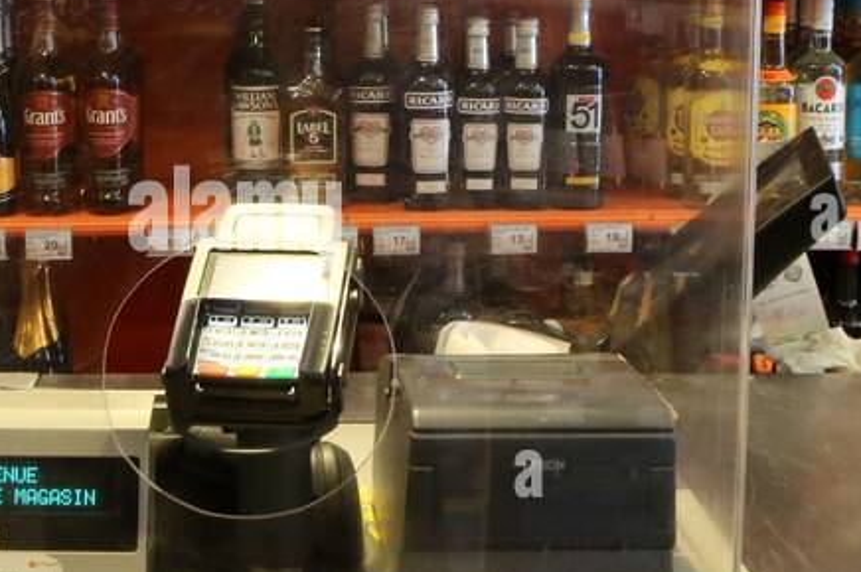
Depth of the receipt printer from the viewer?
1.58 metres
